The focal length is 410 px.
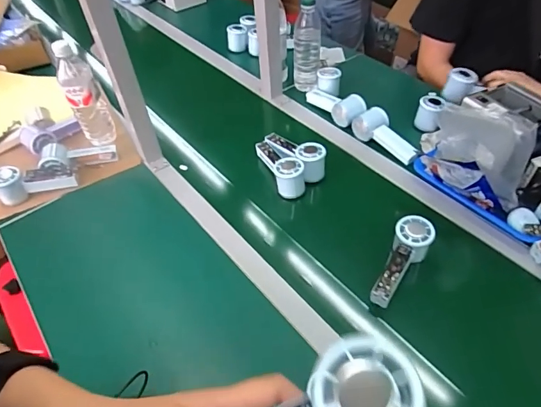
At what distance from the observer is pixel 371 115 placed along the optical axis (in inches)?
33.07

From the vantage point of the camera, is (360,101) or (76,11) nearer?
(360,101)

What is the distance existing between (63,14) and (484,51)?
168.3 centimetres

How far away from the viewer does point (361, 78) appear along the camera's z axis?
1150mm

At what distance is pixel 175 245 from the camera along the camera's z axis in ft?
2.45

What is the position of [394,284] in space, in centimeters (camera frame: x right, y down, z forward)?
(18.4, 12.0, 59.9)

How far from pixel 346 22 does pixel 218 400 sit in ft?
4.87

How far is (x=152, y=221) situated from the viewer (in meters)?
0.77

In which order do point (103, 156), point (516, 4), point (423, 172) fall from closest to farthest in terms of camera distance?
point (423, 172)
point (103, 156)
point (516, 4)

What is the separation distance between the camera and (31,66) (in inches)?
43.73

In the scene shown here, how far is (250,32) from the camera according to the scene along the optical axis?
1114 mm

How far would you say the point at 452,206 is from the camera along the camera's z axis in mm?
730

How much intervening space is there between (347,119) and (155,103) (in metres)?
0.84

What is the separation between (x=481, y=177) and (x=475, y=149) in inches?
2.36

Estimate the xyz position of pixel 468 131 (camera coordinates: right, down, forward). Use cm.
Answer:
(32.5, -11.8, 66.4)

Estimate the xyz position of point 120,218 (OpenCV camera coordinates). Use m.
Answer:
(-0.287, 0.028, 0.774)

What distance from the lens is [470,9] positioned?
99.9cm

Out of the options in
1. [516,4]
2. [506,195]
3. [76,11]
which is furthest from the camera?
[76,11]

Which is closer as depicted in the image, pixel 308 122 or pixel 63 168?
pixel 63 168

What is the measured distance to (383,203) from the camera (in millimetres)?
845

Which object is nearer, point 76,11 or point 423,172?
point 423,172

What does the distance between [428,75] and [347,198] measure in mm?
459

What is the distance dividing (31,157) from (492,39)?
3.696 feet
